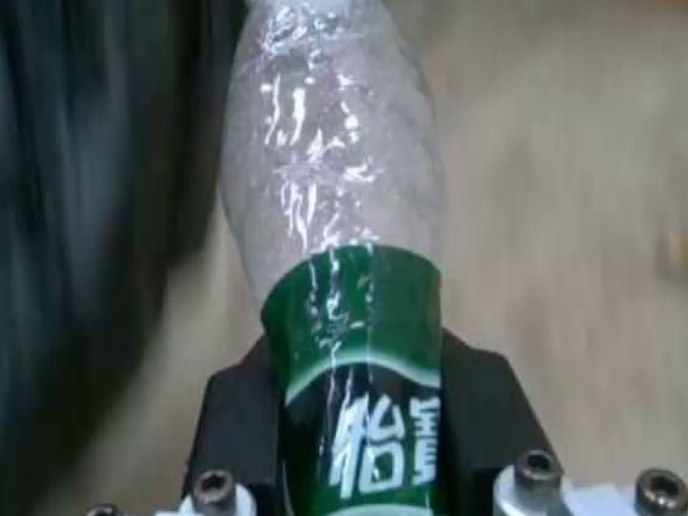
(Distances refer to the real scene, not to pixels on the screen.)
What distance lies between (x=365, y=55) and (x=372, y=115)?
0.01m

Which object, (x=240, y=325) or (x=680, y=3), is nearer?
(x=240, y=325)

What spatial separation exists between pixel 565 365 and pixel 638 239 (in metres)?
0.16

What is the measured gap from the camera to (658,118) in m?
0.72

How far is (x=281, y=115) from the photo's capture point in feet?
0.44

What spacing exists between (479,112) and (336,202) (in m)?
0.66

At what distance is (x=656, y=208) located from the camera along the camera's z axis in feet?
2.03

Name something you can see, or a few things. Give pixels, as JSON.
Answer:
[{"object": "green label", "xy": [339, 264]}]

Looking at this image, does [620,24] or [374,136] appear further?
[620,24]

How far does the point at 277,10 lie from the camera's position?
0.477 feet

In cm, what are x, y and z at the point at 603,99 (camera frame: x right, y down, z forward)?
(31.6, -14.5, 76.0)

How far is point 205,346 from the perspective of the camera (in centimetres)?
51.7

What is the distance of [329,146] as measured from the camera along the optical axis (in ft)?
0.42

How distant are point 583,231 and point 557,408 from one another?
18.4 centimetres

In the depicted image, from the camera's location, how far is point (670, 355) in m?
0.49

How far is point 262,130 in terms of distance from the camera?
13.4 cm

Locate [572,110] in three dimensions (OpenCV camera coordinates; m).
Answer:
(0.274, -0.133, 0.747)

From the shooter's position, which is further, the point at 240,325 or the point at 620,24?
the point at 620,24
